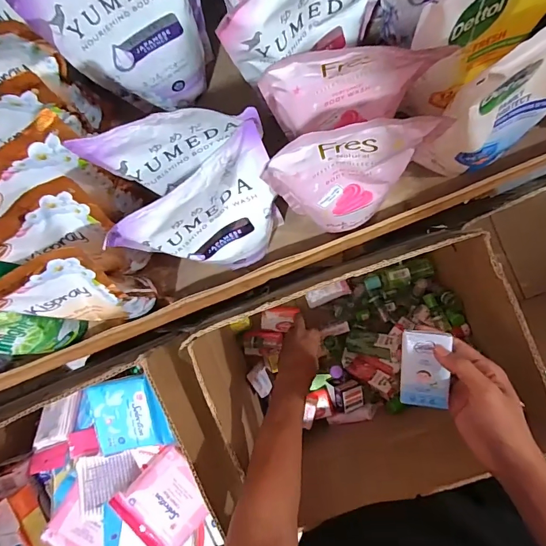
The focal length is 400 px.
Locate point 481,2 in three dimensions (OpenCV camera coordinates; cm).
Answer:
(14.6, -19.0, 27.8)

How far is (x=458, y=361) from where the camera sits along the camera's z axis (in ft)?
1.33

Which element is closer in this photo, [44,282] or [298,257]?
[44,282]

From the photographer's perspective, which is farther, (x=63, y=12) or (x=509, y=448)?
(x=509, y=448)

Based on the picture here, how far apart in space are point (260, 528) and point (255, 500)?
2.9cm

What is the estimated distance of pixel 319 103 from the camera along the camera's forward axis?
0.32 metres

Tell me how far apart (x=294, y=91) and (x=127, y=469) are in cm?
50.8

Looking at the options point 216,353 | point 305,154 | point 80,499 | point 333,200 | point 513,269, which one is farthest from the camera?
point 513,269

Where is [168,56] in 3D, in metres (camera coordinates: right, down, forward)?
(-0.101, -0.209, 0.382)

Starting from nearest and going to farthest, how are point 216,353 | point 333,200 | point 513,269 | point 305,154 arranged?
point 305,154 < point 333,200 < point 216,353 < point 513,269

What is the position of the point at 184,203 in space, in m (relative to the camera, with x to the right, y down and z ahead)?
(-0.062, -0.049, 0.277)

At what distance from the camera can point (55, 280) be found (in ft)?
1.04

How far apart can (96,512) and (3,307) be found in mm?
332

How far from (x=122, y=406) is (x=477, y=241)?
0.47m

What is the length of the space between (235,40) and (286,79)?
2.01 inches

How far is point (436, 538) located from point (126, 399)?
0.37m

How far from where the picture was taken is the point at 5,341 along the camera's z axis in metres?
0.39

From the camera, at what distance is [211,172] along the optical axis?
10.79 inches

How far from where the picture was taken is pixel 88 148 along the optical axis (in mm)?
273

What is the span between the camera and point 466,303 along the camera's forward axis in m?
0.61

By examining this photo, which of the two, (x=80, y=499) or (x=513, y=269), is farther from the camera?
(x=513, y=269)

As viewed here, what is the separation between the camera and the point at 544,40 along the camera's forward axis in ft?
0.81

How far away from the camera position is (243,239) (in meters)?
0.37
